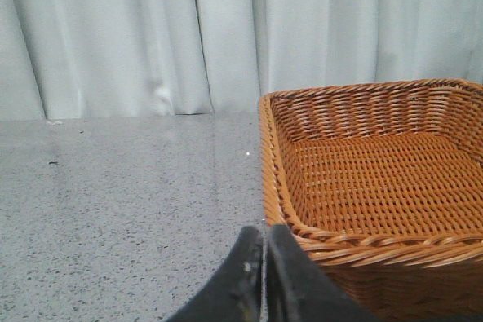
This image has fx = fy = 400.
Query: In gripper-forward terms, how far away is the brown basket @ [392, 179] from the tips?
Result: 23.2 centimeters
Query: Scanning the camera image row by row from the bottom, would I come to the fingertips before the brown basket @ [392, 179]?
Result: yes
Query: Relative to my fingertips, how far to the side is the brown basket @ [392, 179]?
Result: 12.1 centimeters to the right
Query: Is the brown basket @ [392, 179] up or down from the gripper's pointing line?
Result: down
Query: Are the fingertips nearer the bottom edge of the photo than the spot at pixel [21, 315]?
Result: no
